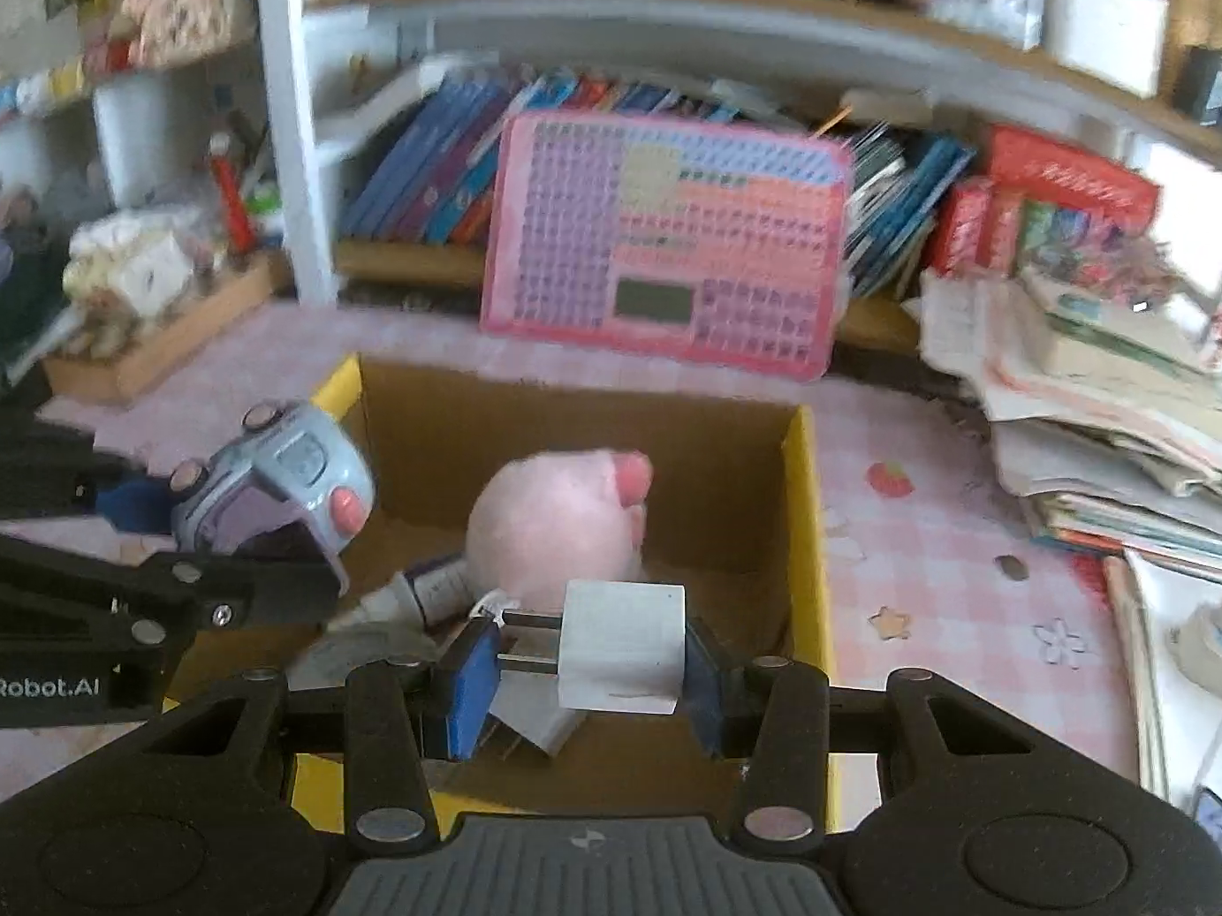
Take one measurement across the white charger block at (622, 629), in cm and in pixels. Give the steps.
Actual size ≈ 2.8 cm
Endpoints: (619, 711), (624, 583)
Apparent size = √((624 − 619)² + (711 − 583)²) = 128 px
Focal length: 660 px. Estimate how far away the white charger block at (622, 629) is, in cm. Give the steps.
Distance = focal length × actual size ÷ apparent size = 660 × 2.8 ÷ 128 = 14.4 cm
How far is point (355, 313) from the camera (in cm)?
65.1
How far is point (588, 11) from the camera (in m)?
0.540
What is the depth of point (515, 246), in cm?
58.2
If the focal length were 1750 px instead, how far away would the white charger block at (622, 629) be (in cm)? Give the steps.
Distance = focal length × actual size ÷ apparent size = 1750 × 2.8 ÷ 128 = 38.3 cm
